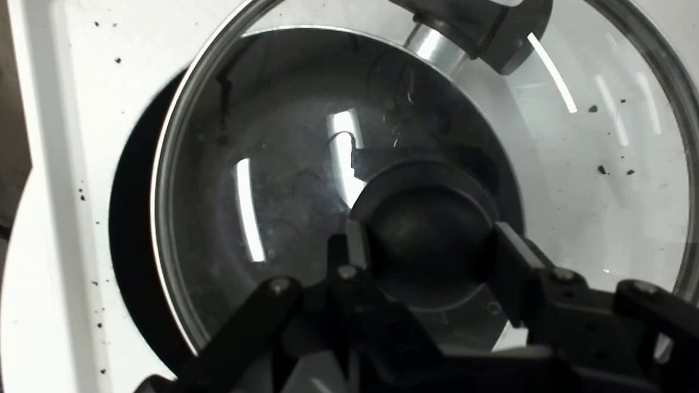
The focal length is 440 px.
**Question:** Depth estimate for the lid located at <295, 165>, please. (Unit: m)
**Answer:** 0.212

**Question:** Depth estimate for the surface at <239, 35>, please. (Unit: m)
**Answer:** 0.210

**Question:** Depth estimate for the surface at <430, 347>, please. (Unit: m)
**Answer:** 0.090

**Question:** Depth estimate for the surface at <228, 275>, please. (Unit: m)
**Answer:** 0.223

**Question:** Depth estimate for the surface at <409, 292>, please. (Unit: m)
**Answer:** 0.160

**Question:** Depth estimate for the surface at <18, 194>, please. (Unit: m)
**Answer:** 1.261

